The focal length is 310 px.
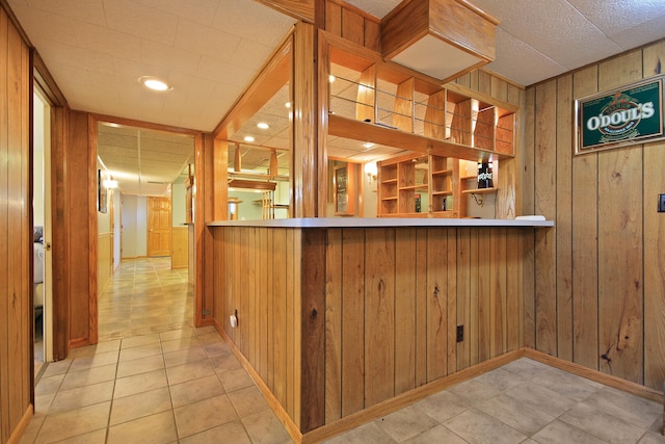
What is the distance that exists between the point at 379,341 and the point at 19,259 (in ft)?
6.21

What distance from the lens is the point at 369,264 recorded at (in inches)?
64.9

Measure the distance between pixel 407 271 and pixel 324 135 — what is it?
35.5 inches

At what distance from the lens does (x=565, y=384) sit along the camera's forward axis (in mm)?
2045

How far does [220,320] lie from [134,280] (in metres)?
3.83

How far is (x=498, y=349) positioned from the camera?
7.48 feet

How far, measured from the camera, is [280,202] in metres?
9.04

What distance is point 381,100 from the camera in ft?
8.75

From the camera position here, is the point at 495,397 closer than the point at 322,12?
No

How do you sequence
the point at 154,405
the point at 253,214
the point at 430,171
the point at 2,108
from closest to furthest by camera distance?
the point at 2,108 → the point at 154,405 → the point at 430,171 → the point at 253,214

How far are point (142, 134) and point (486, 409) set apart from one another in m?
4.22

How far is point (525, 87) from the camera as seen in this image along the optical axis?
99.3 inches

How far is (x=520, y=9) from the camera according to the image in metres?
1.61

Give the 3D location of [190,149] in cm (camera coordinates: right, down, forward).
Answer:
(-196, -100, 424)

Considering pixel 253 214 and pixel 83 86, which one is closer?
pixel 83 86

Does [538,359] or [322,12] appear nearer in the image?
[322,12]

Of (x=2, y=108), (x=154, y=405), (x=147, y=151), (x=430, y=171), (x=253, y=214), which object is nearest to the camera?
(x=2, y=108)

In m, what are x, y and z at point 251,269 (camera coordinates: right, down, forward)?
(-0.55, 0.33, 2.12)

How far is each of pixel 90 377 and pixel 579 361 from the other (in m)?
3.44

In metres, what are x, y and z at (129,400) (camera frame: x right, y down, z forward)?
(-1.22, 1.08, 1.85)

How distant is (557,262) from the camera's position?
233 centimetres

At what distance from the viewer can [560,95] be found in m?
2.32

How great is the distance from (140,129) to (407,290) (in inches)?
119
